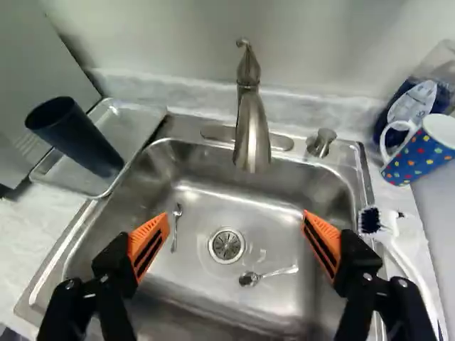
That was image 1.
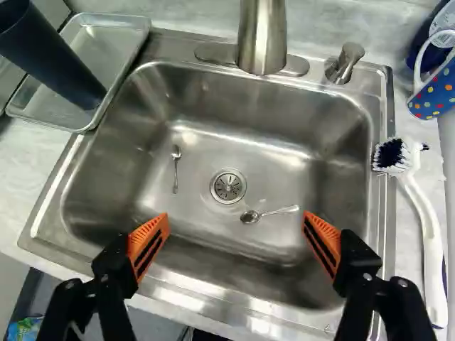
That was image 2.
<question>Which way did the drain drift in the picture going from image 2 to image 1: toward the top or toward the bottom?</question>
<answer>toward the bottom</answer>
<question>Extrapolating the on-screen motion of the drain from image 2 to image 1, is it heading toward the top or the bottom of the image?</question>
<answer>the bottom</answer>
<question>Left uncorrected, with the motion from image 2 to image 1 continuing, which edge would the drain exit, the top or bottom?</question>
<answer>bottom</answer>
